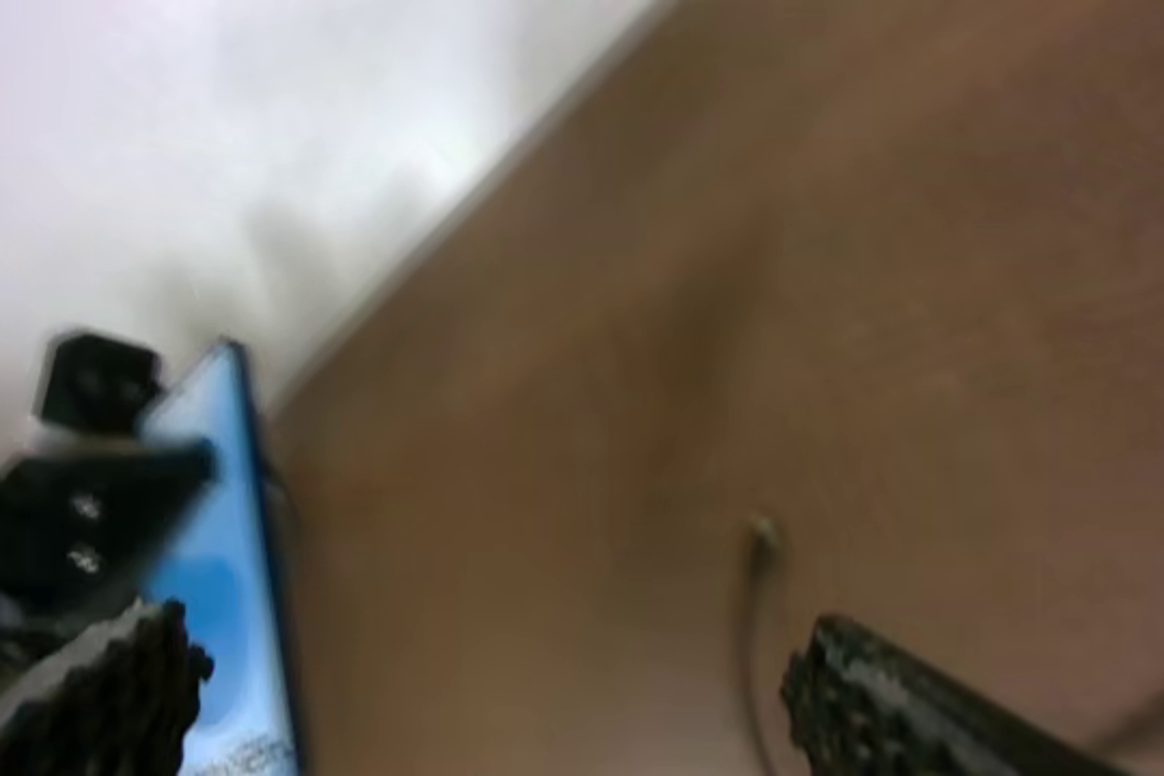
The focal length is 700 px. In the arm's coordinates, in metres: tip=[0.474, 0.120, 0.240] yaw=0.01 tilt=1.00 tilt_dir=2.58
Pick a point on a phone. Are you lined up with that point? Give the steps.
Phone: at (218, 572)
Spot straight below the gripper: (1065, 507)
Offset right in the image ≈ -0.152 m
Offset up in the image ≈ -0.018 m
Image right, in the arm's axes = (cos(yaw), sin(yaw)) = (cos(0.01), sin(0.01)) = (1.000, 0.010)
Image up, in the arm's axes = (-sin(yaw), cos(yaw)) = (-0.010, 1.000)
Move = offset right × image right + offset up × image up = -0.152 × (1.000, 0.010) + (-0.018) × (-0.010, 1.000) = (-0.152, -0.020) m
Target = tip + move = (0.474, 0.120) + (-0.152, -0.020) = (0.322, 0.100) m
Length of the move = √((-0.152)² + (-0.020)²) = 0.153 m
Lined up (within 0.02 m)? 0.153 ≥ 0.02, so no
